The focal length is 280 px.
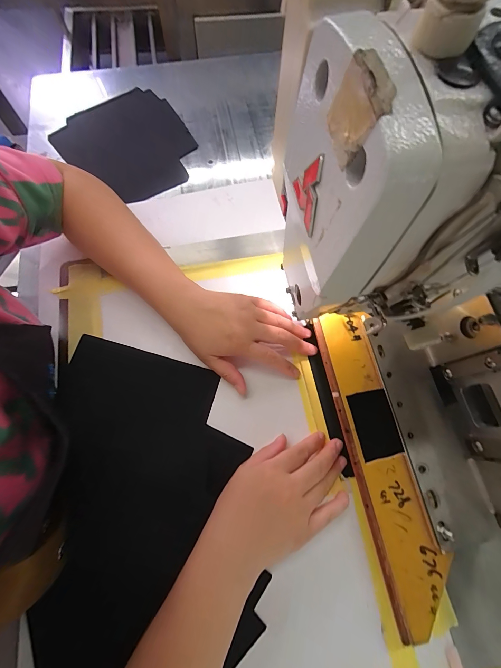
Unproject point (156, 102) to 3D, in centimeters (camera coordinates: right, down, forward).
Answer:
(-15.7, -38.7, 46.2)

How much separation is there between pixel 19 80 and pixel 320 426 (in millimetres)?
2514

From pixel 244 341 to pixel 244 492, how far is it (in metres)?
0.143

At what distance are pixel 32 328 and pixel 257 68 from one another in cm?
56.4

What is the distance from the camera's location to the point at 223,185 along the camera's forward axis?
0.406 meters

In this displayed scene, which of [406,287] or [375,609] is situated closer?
[406,287]

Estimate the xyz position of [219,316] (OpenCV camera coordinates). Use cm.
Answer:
(-3.3, -1.8, 29.5)

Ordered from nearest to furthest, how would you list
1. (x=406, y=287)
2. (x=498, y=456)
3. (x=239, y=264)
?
(x=406, y=287)
(x=498, y=456)
(x=239, y=264)

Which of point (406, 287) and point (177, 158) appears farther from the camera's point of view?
point (177, 158)

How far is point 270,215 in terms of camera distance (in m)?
0.386

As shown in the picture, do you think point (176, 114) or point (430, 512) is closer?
point (430, 512)

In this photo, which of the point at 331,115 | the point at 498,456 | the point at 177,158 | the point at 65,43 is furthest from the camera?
the point at 65,43

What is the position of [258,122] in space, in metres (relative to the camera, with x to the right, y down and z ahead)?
(0.013, -0.342, 0.448)

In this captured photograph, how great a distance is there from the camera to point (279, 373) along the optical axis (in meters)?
0.319

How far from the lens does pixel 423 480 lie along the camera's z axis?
0.846 ft

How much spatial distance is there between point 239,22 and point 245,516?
107.4 cm

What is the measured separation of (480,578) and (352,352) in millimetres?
442

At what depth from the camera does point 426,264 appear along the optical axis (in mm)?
147

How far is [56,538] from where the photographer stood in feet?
0.738

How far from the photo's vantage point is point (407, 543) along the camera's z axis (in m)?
0.251

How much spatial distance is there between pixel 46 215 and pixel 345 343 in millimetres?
353

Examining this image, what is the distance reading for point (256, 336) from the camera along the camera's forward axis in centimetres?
30.2

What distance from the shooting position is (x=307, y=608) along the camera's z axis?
0.259 m
